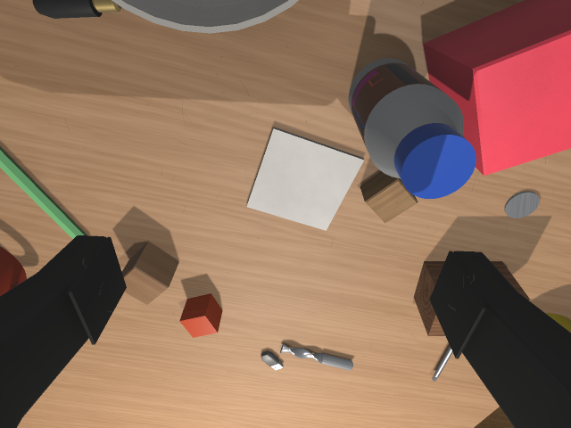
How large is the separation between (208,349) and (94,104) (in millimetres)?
297

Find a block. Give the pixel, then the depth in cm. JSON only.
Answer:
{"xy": [387, 196], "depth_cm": 24.6}

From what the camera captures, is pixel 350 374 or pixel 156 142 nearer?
pixel 156 142

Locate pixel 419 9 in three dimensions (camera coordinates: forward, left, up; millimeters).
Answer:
(200, -80, 122)

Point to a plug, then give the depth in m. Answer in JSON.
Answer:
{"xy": [75, 8], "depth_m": 0.192}

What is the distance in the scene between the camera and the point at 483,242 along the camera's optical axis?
0.986 feet

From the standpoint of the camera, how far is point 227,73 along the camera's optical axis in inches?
8.78

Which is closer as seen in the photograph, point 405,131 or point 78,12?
point 405,131

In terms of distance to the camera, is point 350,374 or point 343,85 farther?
point 350,374

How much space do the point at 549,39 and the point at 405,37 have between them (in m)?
0.084

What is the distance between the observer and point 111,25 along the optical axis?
0.208 m

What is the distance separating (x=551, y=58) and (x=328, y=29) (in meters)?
0.118

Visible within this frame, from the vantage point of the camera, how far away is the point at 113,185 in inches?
10.83

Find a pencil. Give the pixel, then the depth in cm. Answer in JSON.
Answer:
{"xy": [38, 195], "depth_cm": 27.3}

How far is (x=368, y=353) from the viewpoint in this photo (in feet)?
1.319

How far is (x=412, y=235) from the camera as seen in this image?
29.8cm

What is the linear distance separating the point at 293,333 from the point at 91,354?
0.257m

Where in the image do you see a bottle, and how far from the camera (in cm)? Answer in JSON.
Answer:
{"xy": [411, 128], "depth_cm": 14.6}

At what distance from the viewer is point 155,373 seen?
43.9cm

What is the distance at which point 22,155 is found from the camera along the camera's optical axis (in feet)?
0.858

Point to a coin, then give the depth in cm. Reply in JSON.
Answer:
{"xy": [522, 204], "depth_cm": 27.4}

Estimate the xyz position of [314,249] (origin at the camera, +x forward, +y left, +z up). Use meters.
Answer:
(0.310, -0.027, -0.033)

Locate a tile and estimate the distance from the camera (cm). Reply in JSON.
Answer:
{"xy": [302, 179], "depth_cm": 26.4}
